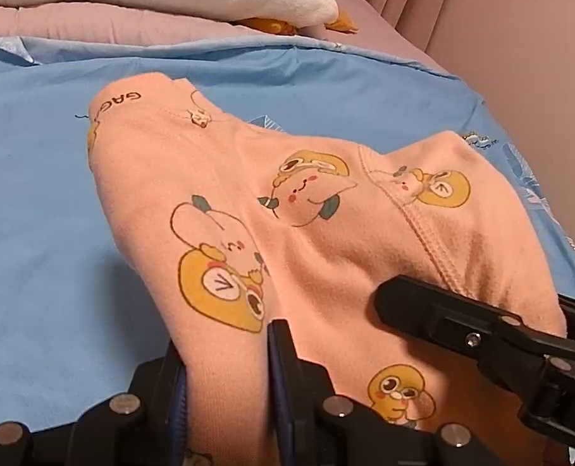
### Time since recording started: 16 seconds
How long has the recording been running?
The recording has been running for 16 seconds.

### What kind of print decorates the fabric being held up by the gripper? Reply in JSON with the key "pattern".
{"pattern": "cartoon characters"}

### Report the depth value at pixel (x=179, y=381). Report lengths in mm.
85

### How far from the camera would you say pixel (x=233, y=108) is? Report lengths in mm.
500

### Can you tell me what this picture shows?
A black robotic gripper is up against a peach-coloured cloth item printed with cartoon characters, with blue fabric behind it.

### Find the real distance, not the image one, between pixel (x=179, y=381) and the small peach garment @ (x=300, y=225). Report lengths in mm.
79

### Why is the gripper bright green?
It's black, not green.

